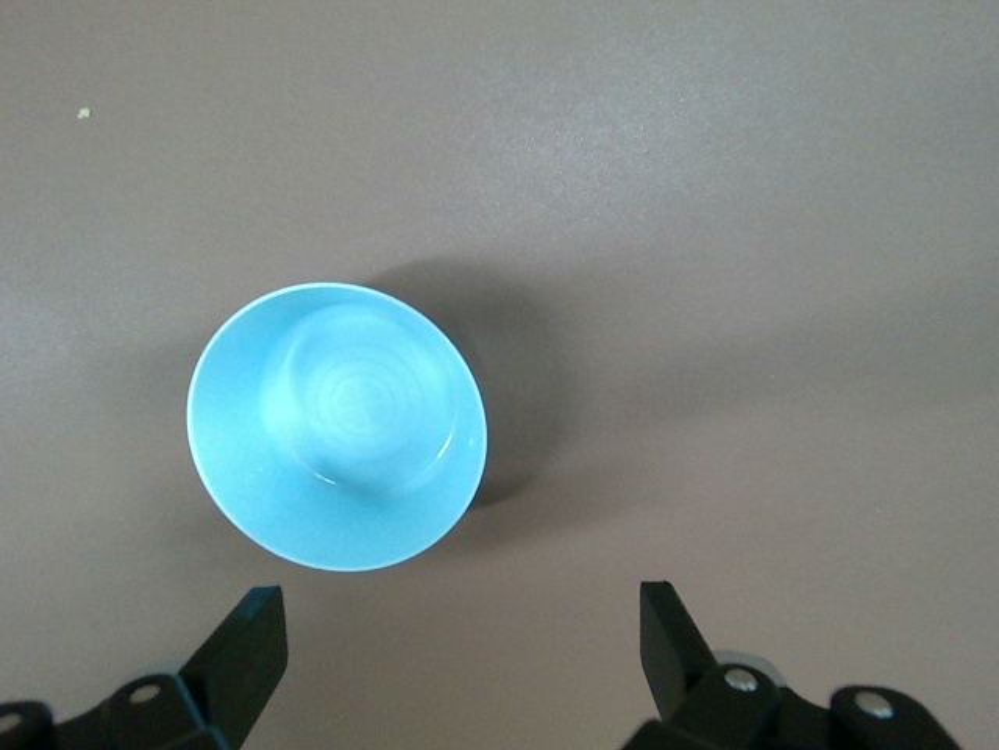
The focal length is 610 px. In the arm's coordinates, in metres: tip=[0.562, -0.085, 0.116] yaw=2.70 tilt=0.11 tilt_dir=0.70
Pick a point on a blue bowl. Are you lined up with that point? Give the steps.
Blue bowl: pixel (336, 425)
Going straight down, the gripper lands at: (484, 479)
Offset right in the picture ≈ -0.073 m
Offset up in the picture ≈ 0.010 m
Picture right, in the arm's axes = (cos(yaw), sin(yaw)) = (cos(2.70), sin(2.70)) = (-0.904, 0.427)
Picture up, in the arm's axes = (-sin(yaw), cos(yaw)) = (-0.427, -0.904)
Move = offset right · picture right + offset up · picture up = -0.073 · (-0.904, 0.427) + 0.010 · (-0.427, -0.904) = (0.062, -0.040) m
New position = tip + move = (0.562, -0.085) + (0.062, -0.040) = (0.624, -0.125) m
Length of the move = √(0.062² + (-0.040)²) = 0.074 m
Lined up (within 0.02 m)? 0.074 ≥ 0.02, so no
